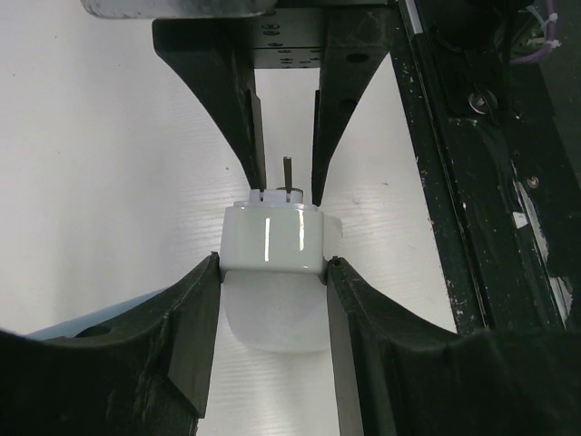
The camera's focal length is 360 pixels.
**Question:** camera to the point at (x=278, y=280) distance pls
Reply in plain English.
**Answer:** 145 millimetres, roughly.

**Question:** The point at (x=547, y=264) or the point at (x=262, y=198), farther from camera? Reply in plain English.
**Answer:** The point at (x=547, y=264) is further.

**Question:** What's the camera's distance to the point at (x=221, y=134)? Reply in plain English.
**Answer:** About 359 millimetres.

